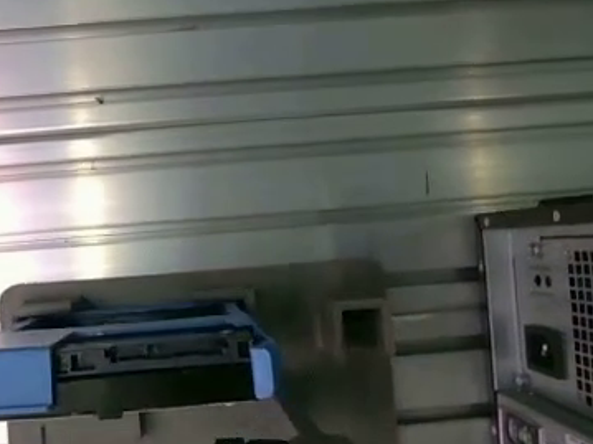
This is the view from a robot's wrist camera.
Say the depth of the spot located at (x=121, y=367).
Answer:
Around 21.3cm.
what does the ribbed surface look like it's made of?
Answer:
Bare metal, probably aluminium
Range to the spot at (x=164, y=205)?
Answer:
Around 37.1cm.
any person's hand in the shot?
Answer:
No
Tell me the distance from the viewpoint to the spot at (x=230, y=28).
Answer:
Around 38.1cm.
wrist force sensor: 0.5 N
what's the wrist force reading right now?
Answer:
0.5 N
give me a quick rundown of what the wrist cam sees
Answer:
A ribbed, silvery metal surface fills most of the view, with bright reflections on the left. At lower left there's a blue and black part over a greyish plate with a square opening. On the right edge is a grey metal case with a black power inlet and a perforated grille.
